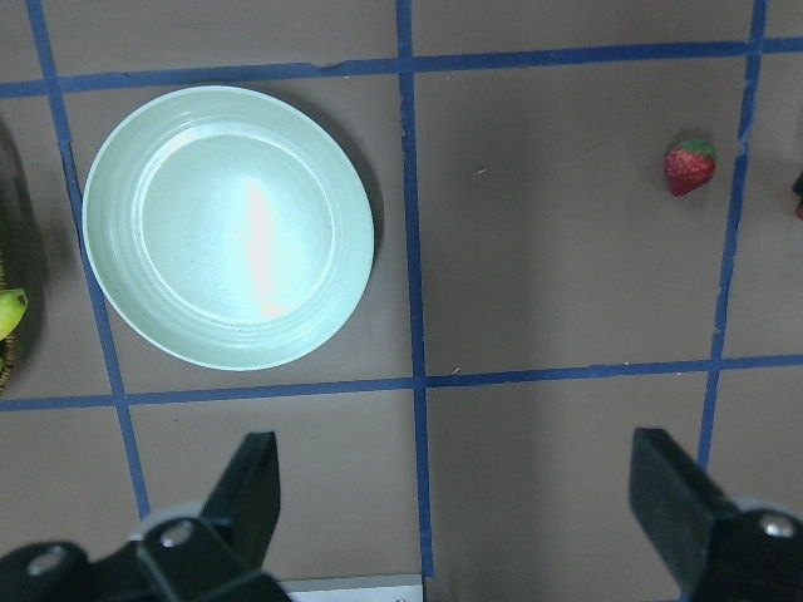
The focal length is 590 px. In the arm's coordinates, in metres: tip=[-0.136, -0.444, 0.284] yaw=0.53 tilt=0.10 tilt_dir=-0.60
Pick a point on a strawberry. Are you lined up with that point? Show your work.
Strawberry: at (690, 166)
Going straight down, the gripper lands at: (418, 238)
Gap right in the picture ≈ 0.184 m
Gap up in the picture ≈ 0.050 m
Picture right, in the arm's axes = (cos(yaw), sin(yaw)) = (cos(0.53), sin(0.53)) = (0.863, 0.506)
Picture up, in the arm's axes = (-sin(yaw), cos(yaw)) = (-0.506, 0.863)
Move = gap right × picture right + gap up × picture up = 0.184 × (0.863, 0.506) + 0.050 × (-0.506, 0.863) = (0.133, 0.136) m
Goal = tip + move = (-0.136, -0.444) + (0.133, 0.136) = (-0.003, -0.308) m
Length of the move = √(0.133² + 0.136²) = 0.190 m
Lined up (within 0.02 m)? 0.190 ≥ 0.02, so no
